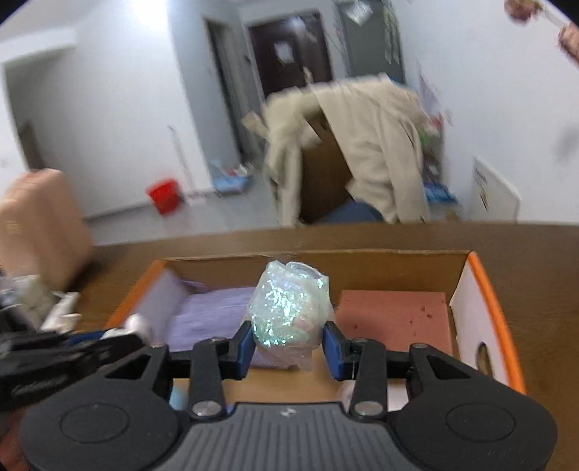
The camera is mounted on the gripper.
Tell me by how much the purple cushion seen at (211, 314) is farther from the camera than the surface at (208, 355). Around 181 millimetres, I think.
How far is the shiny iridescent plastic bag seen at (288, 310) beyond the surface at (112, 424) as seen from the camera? Depth difference is 89 millimetres.
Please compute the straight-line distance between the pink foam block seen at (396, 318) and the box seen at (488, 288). I get 82 millimetres.
